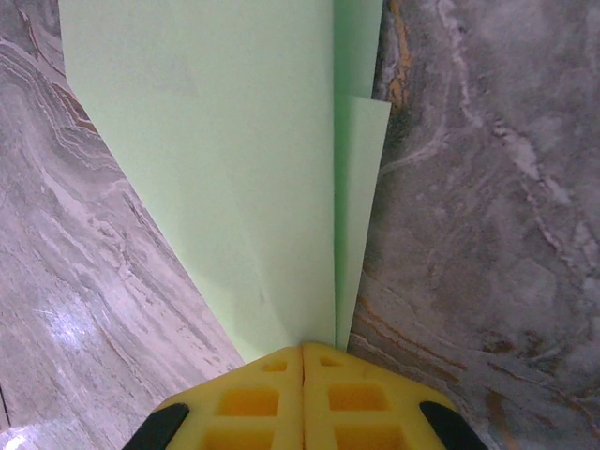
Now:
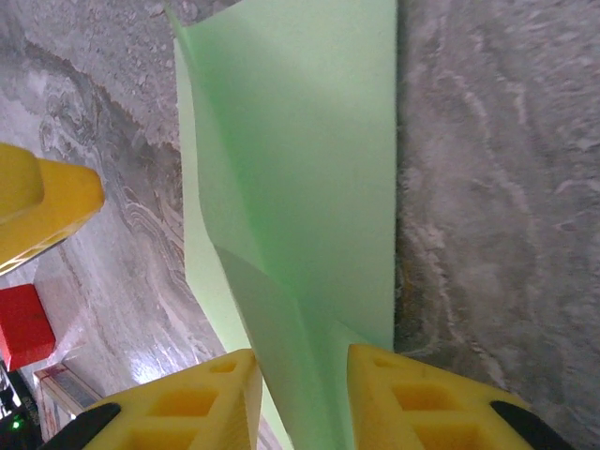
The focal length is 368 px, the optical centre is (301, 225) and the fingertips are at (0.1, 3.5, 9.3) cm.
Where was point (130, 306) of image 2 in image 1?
[4, 198]
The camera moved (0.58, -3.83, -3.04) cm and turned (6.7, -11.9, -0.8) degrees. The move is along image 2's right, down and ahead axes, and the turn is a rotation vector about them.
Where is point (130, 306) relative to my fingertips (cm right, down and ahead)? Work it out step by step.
Match in image 1: (4, 198)
Lens distortion: small
Corrected for the turn = (4, 198) rotated by (-6.7, 11.9, 0.8) degrees = (114, 239)
Shift in y = 239 - 306 = -67 px
Pixels from centre = 239 - 225 = 14 px
Depth = (focal length * move down - pixels from centre * move ahead) / shift = (368 * (-3.83) - 14 * (-3.04)) / (-67) = (-1409.44 - (-42.56)) / (-67) = -1366.88 / (-67) = 20.4 cm
Right of the camera = (x - centre x) * depth / focal length = (130 - 301) * 20.4 / 368 = -9.5 cm
Down from the camera = (y - centre y) * depth / focal length = (306 - 225) * 20.4 / 368 = 4.5 cm
From the fingertips = (right, down, depth) - fingertips = (-9.5, 4.5, 20.4) - (0.1, 3.5, 9.3) = (-9.6, 1.0, 11.1) cm
Between the fingers? no
